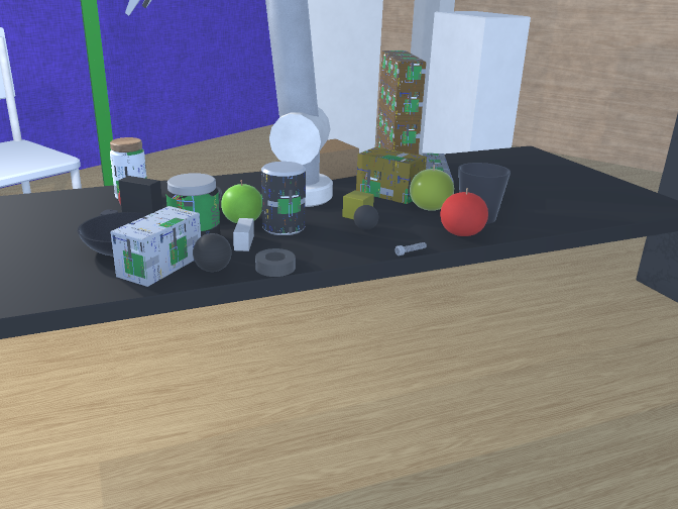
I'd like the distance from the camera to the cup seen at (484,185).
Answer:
1093 mm
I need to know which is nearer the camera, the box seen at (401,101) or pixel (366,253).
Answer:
pixel (366,253)
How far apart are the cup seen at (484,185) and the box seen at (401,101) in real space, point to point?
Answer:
264 mm
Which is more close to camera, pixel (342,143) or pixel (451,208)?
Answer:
pixel (451,208)
